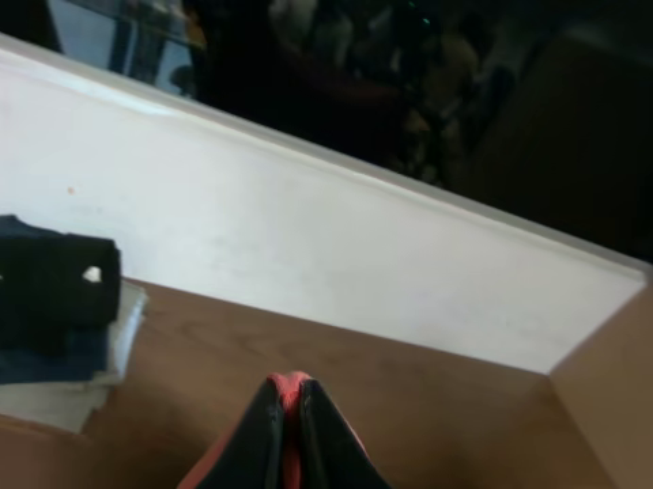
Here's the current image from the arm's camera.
the spot at pixel (392, 94) z-depth (millimetres)	874
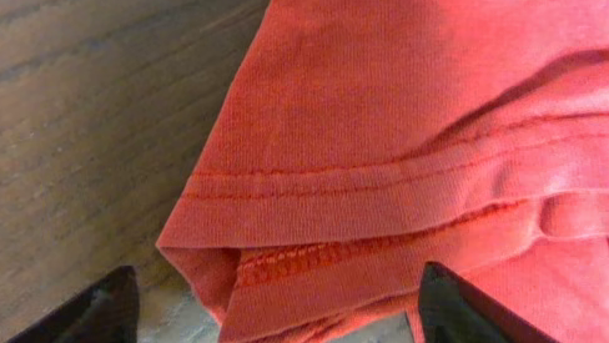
the spot at pixel (394, 236) z-depth (millimetres)	108
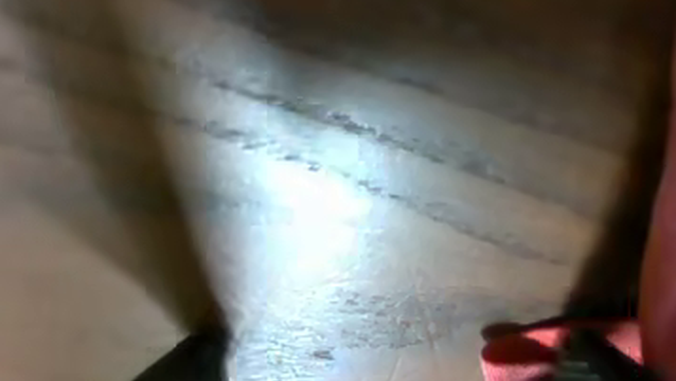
the spot at pixel (402, 165) z-depth (millimetres)	73
